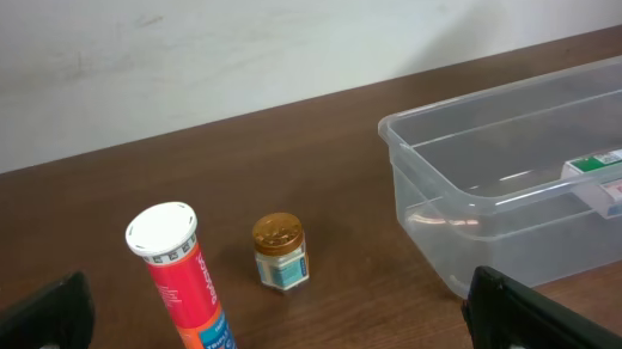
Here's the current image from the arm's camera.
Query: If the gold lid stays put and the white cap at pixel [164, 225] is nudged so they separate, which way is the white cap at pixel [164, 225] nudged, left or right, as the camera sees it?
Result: left
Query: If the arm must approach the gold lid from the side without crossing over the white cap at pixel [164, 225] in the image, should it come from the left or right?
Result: right
